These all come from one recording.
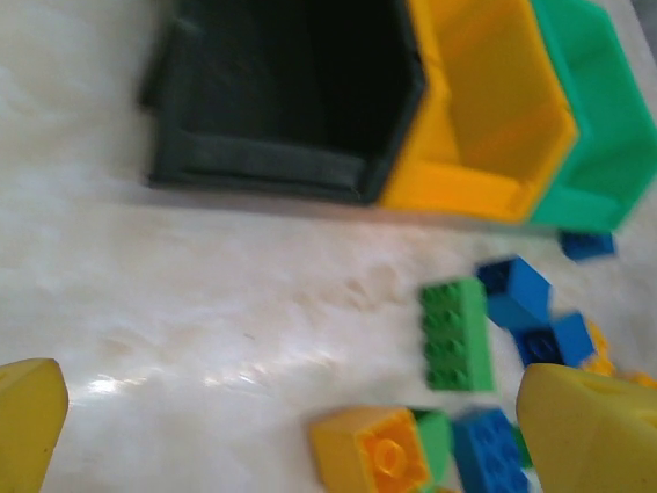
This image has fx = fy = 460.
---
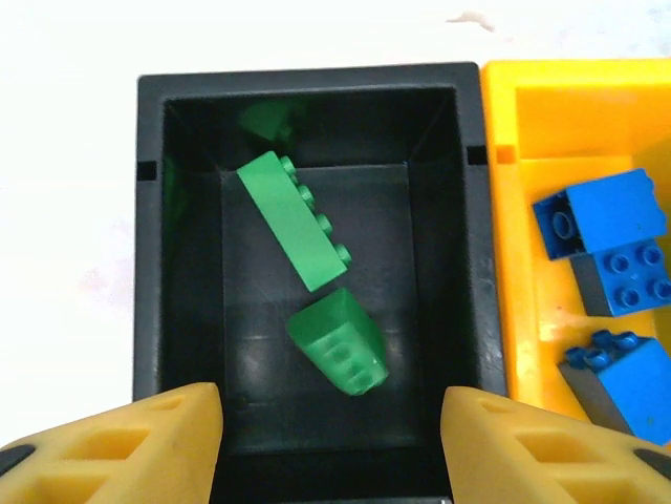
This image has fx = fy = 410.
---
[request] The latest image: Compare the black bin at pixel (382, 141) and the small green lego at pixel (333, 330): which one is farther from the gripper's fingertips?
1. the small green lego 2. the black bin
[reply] 2
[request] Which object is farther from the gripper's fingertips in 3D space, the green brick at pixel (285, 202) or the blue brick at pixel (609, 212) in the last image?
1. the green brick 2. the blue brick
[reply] 2
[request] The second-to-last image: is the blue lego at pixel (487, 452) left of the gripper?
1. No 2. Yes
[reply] 1
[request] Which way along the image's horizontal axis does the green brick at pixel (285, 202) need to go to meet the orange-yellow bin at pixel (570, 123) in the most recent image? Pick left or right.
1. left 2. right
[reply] 2
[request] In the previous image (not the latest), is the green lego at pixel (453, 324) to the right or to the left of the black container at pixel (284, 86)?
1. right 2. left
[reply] 1
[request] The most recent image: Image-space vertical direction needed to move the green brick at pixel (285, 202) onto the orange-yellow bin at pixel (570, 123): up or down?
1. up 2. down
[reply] 1
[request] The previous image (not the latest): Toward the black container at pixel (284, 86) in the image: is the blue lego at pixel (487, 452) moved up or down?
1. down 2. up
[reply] 2
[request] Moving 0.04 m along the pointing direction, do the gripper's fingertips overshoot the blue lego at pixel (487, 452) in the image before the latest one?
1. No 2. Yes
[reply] 1
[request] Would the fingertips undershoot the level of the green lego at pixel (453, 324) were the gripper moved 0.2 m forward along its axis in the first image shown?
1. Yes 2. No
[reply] 2
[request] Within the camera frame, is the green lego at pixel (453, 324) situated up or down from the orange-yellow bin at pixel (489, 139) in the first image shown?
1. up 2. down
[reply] 2
